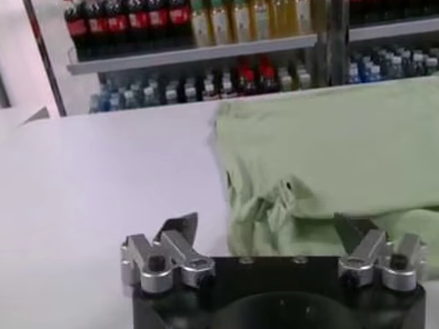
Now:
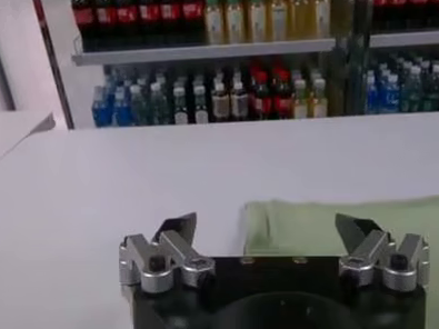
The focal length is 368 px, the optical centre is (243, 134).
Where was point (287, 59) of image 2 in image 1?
[273, 58]
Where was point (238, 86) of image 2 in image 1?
[227, 85]
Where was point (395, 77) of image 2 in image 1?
[377, 68]
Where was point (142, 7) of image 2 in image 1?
[131, 15]
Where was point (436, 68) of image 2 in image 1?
[416, 57]
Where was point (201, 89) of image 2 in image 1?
[192, 91]
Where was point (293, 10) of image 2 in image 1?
[275, 10]
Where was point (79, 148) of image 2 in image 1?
[69, 130]
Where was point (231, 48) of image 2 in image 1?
[218, 49]
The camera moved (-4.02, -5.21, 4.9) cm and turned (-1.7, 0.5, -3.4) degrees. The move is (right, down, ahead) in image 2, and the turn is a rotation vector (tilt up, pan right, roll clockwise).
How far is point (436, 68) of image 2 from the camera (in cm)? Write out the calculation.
Match in image 1: (416, 57)
Lens distortion: small
Without the rotation = (416, 57) rotated by (1.7, -0.5, 3.4) degrees = (418, 56)
Shift in x = 418 - 436 = -18 px
Pixels from centre = 418 - 243 = 175 px
Depth = (focal length * move right - pixels from centre * move ahead) / shift = (368 * (-4.02) - 175 * 4.9) / (-18) = (-1479.36 - 857.5) / (-18) = -2336.86 / (-18) = 129.8 cm
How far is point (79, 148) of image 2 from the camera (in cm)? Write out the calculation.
Match in image 1: (69, 130)
Lens distortion: small
Without the rotation = (69, 130) rotated by (1.7, -0.5, 3.4) degrees = (66, 109)
Shift in y = 109 - 148 = -39 px
Pixels from centre = 109 - 134 = -25 px
Depth = (focal length * move down - pixels from centre * move ahead) / shift = (368 * (-5.21) - (-25) * 4.9) / (-39) = (-1917.28 - (-122.5)) / (-39) = -1794.78 / (-39) = 46.0 cm
